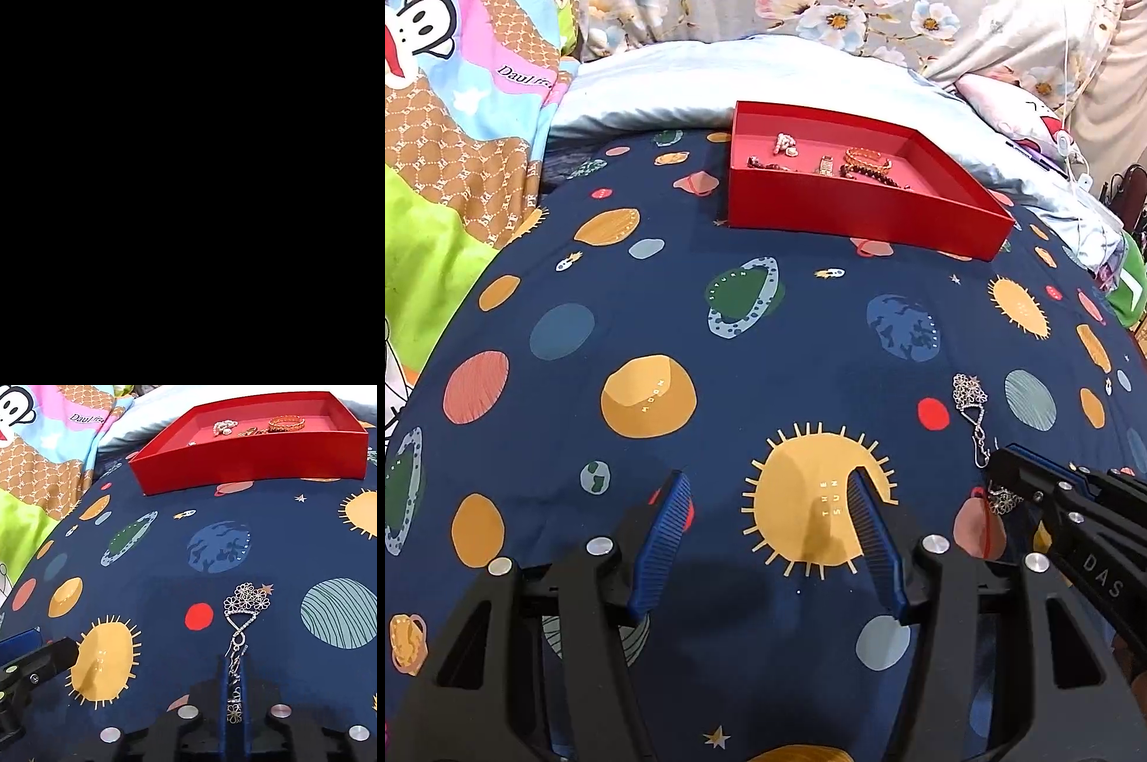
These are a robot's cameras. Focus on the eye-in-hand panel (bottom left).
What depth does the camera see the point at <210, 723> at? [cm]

Roughly 7.2 cm.

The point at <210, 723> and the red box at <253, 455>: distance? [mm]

I'd say 216 mm.

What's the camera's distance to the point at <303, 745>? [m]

Maybe 0.051 m.

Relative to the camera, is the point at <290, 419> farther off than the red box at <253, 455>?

Yep

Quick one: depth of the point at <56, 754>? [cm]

Close to 12.6 cm.

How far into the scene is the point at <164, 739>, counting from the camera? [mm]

It's about 61 mm away.

